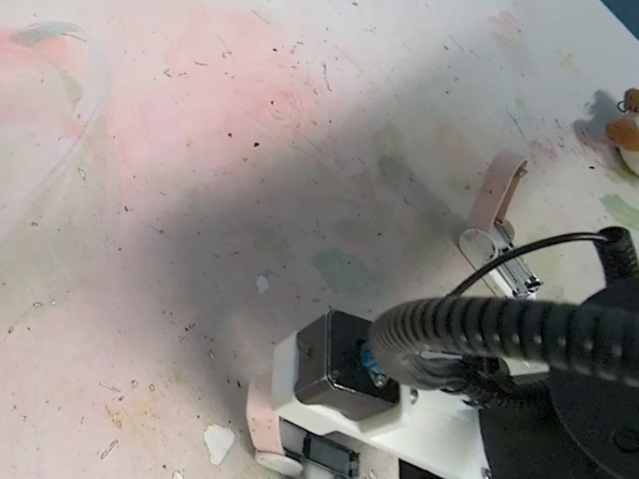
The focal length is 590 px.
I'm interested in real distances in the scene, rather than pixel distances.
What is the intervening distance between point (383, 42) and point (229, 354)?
12.26 inches

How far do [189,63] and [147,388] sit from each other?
230mm

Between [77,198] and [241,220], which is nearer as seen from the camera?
[77,198]

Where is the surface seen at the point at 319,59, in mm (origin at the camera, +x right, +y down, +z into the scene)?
(-4, -136, 507)

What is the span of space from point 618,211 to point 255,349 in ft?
1.222

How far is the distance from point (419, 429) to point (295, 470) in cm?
10.8

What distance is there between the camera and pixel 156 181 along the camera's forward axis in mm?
384

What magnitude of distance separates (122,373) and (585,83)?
20.96 inches

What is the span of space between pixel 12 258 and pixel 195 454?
14.9cm

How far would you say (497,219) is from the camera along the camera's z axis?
0.488m

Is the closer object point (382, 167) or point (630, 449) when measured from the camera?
point (630, 449)

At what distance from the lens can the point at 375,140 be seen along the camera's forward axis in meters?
0.504

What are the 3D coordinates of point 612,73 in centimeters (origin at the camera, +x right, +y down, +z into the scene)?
(26.2, -15.2, 70.2)

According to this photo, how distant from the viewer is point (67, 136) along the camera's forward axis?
36.0 centimetres

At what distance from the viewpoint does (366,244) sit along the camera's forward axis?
0.458m

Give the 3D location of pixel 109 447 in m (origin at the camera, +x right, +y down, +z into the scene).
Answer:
(-0.112, 0.108, 0.307)

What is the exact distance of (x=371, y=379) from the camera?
0.237 meters

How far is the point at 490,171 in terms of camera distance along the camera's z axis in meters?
0.464

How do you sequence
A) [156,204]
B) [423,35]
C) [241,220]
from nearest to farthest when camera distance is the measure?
[156,204] → [241,220] → [423,35]

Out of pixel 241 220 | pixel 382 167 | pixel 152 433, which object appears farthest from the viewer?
pixel 382 167

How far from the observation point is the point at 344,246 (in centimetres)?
44.6

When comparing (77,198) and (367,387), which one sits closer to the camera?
(367,387)

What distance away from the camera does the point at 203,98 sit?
0.431m
